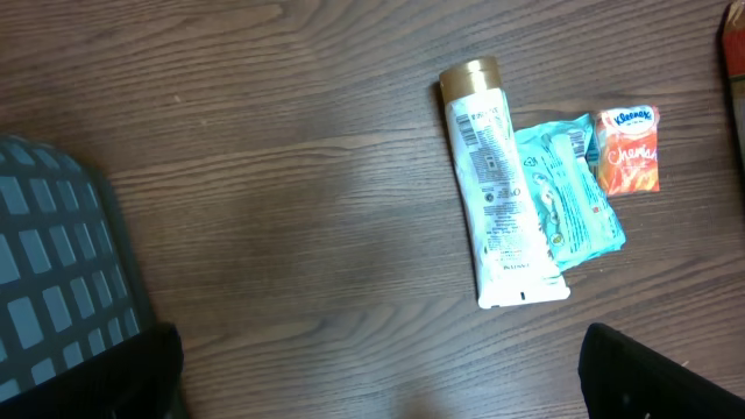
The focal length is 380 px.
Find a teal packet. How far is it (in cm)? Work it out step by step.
Location: (580, 225)
Edges: (551, 122), (590, 259)
Apparent span = √((590 − 551)² + (259 − 122)²) = 142 px
Actual span ≈ 12.3 cm
Distance = focal length × actual span / apparent span = 380 × 12.3 / 142 = 32.9 cm
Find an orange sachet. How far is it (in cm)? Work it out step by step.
Location: (626, 175)
Edges: (626, 108), (626, 192)
Apparent span = 192 − 108 = 84 px
Actual span ≈ 7.0 cm
Distance = focal length × actual span / apparent span = 380 × 7.0 / 84 = 31.7 cm
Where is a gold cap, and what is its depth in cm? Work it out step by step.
Location: (472, 77)
Edges: (441, 87), (497, 69)
Apparent span = √((497 − 441)² + (87 − 69)²) = 59 px
Actual span ≈ 4.5 cm
Distance = focal length × actual span / apparent span = 380 × 4.5 / 59 = 29.0 cm
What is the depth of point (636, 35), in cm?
33.8
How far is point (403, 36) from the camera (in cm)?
33.3
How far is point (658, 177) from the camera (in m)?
0.317
